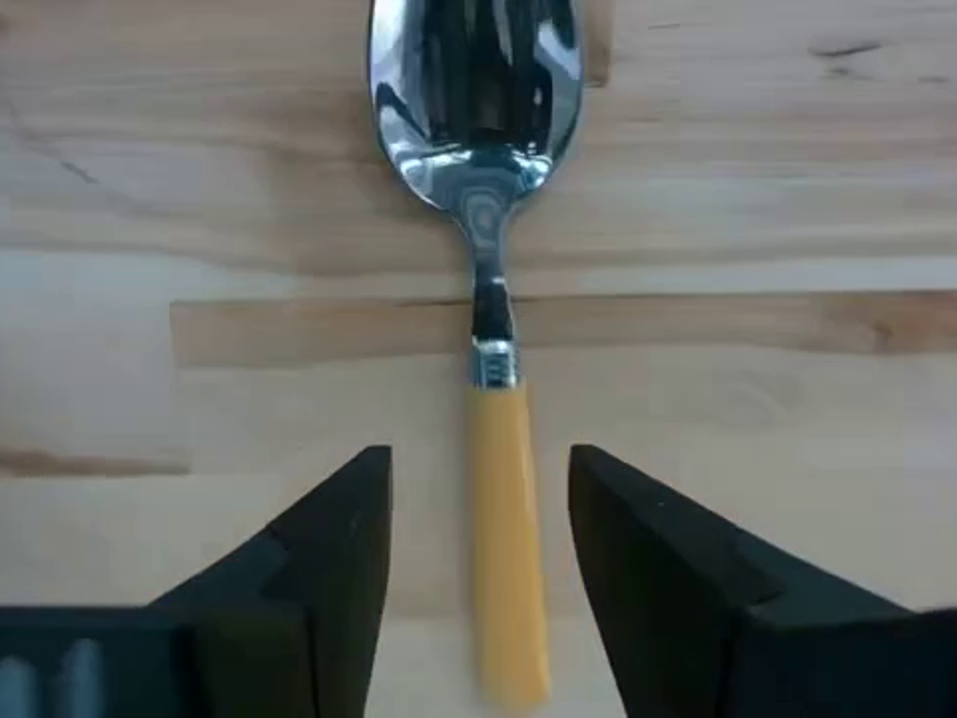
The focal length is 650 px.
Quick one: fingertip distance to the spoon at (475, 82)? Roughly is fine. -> 3 inches
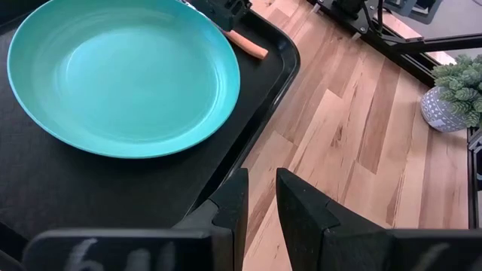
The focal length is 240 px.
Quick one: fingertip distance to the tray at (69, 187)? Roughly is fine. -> 9 inches
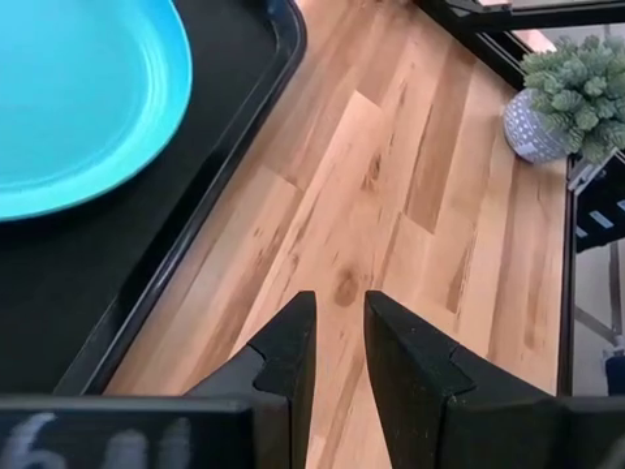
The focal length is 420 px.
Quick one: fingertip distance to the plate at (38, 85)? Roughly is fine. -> 11 inches
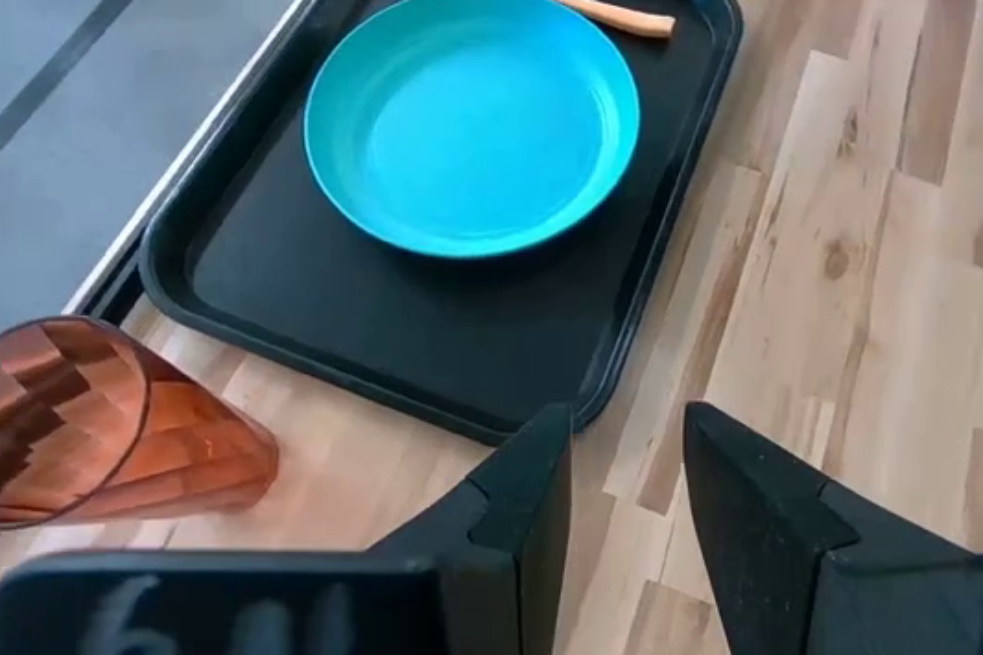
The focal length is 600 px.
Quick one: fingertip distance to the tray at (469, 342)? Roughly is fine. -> 13 inches
